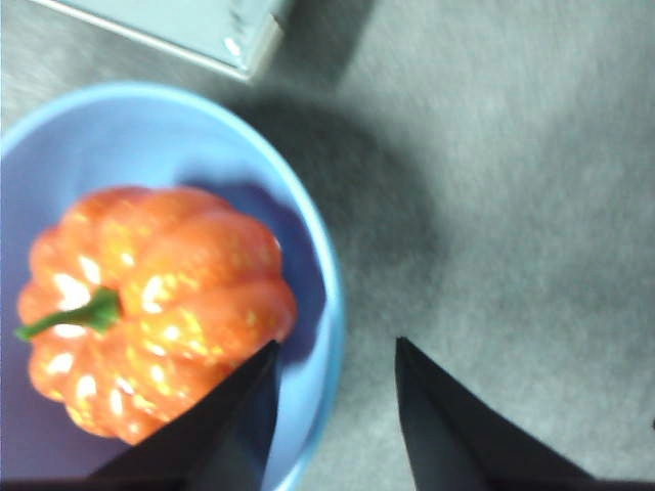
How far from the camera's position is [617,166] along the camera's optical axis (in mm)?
146

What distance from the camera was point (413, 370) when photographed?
0.10 meters

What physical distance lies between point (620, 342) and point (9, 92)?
27.2cm

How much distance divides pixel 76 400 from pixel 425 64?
0.505 feet

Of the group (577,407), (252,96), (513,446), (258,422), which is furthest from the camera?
(252,96)

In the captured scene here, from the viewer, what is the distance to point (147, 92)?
130 mm

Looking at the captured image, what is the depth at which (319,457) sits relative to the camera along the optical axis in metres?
0.17

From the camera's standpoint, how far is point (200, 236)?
0.422ft

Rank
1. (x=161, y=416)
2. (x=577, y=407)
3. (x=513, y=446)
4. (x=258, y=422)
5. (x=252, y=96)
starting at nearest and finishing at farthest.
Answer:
(x=513, y=446) → (x=258, y=422) → (x=161, y=416) → (x=577, y=407) → (x=252, y=96)

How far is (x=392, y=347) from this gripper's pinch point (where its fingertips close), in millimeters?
46

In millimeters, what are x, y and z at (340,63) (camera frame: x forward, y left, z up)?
(172, -2, 67)

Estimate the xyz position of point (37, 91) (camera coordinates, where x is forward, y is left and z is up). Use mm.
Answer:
(211, 136, 70)

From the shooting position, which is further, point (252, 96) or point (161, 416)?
point (252, 96)

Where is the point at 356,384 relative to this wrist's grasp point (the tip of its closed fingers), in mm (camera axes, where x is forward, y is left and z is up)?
(44, -7, -21)

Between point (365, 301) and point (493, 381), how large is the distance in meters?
0.05

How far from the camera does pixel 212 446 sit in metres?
0.07

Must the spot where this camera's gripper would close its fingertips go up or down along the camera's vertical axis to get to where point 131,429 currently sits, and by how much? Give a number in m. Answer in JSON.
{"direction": "down", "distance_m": 0.022}

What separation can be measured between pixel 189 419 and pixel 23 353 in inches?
4.67

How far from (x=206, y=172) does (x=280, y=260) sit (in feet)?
0.16

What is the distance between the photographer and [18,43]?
0.21 metres

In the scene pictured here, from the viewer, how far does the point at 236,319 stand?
0.411 ft

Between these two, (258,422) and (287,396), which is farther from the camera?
(287,396)

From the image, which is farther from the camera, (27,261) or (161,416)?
(27,261)

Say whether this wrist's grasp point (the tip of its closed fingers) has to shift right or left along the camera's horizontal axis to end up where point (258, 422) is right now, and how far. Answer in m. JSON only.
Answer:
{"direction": "left", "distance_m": 0.017}

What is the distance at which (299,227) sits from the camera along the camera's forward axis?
160 mm

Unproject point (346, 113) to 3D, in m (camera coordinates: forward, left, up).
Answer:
(0.171, -0.004, 0.049)
